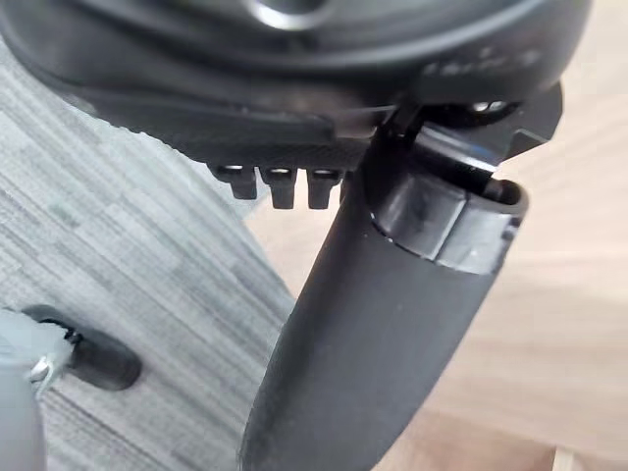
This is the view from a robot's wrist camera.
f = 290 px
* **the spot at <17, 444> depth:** 225 mm.
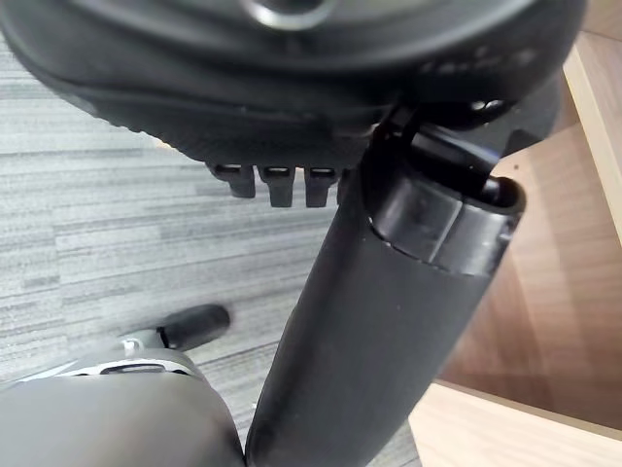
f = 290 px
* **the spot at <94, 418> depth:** 95 mm.
